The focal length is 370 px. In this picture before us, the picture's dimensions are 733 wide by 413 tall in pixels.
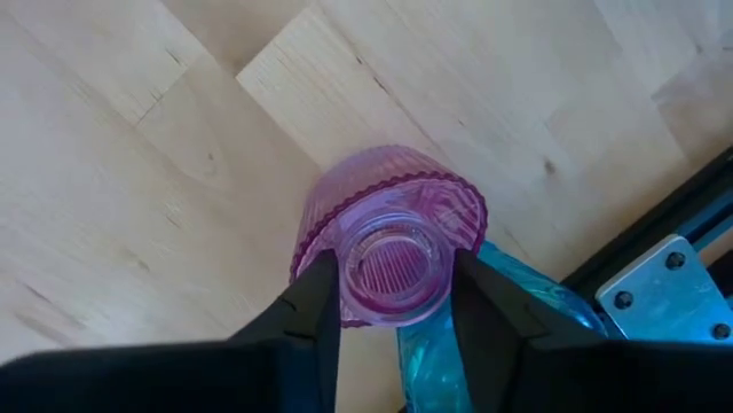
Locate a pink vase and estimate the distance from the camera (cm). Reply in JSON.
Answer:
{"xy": [389, 243], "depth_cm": 11.0}

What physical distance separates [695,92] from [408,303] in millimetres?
180

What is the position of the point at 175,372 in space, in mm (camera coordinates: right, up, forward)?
(-18, -16, 36)

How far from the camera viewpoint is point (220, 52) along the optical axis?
15.6cm

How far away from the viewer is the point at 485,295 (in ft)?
0.251

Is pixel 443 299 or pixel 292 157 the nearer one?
pixel 443 299

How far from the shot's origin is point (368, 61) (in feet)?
0.531

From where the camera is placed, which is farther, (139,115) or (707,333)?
(707,333)

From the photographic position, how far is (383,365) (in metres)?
0.207

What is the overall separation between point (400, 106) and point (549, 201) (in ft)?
0.294

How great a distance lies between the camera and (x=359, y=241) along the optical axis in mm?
109

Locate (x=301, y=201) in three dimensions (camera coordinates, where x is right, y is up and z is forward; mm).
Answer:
(-30, 2, 177)

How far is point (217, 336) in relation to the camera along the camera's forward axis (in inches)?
7.64

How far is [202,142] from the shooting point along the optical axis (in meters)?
0.166

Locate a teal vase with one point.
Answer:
[433, 358]

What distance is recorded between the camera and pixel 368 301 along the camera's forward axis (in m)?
0.108

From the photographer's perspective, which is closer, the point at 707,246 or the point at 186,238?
the point at 186,238

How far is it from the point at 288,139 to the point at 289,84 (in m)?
0.024

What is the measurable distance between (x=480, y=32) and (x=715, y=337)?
197 mm
